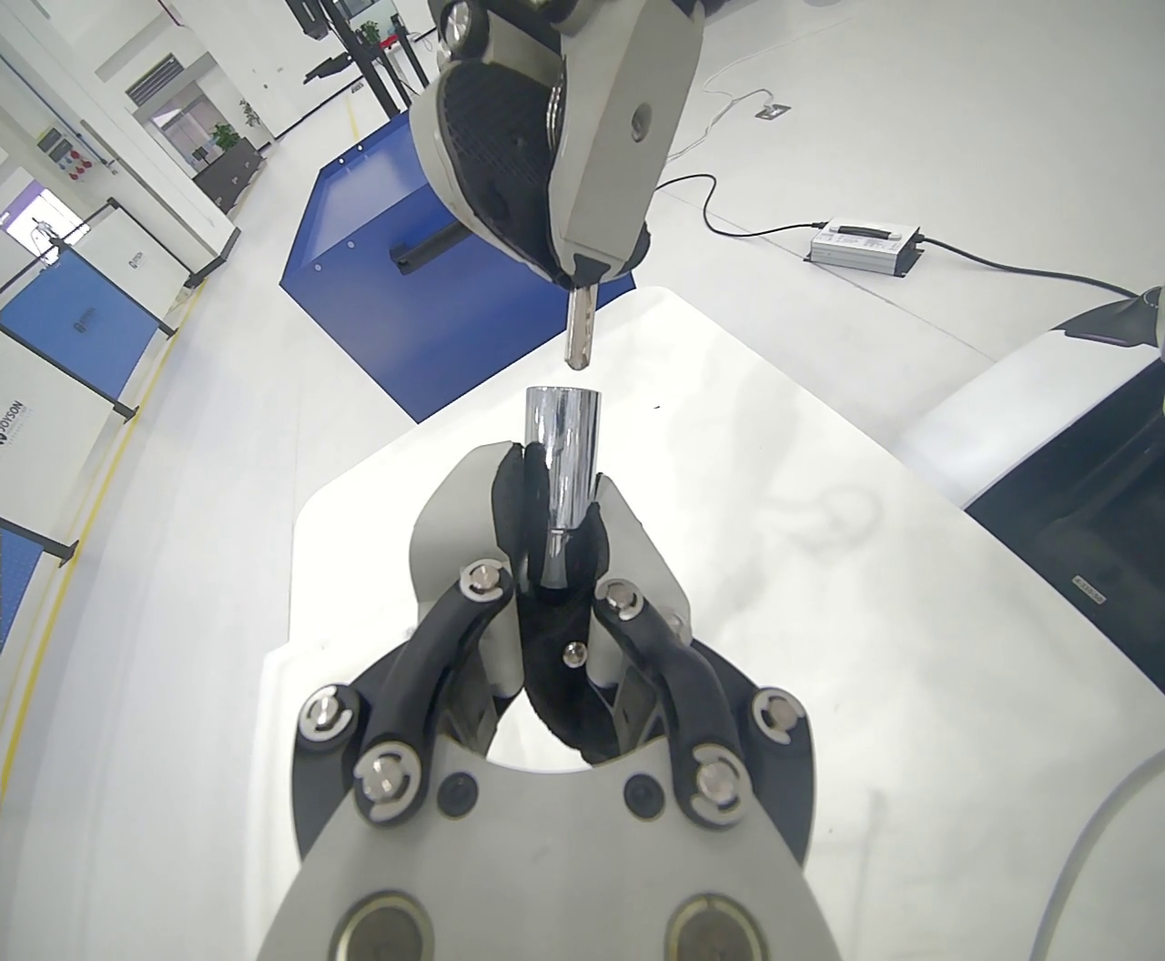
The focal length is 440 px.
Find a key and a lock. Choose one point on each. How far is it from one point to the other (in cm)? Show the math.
Key: at (580, 333), depth ≈ 10.9 cm
Lock: at (561, 440), depth ≈ 11.7 cm
Offset across the image ≈ 2.6 cm
Depth offset = 11.7 - 10.9 = 0.8 cm
Straight-line distance = √(offset across the image² + depth offset²) = √(2.6² + 0.8²) = 2.7 cm
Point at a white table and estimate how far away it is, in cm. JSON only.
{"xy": [820, 593], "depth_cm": 30.2}
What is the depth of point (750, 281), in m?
1.41
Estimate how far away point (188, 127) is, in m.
4.90
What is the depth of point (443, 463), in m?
0.55
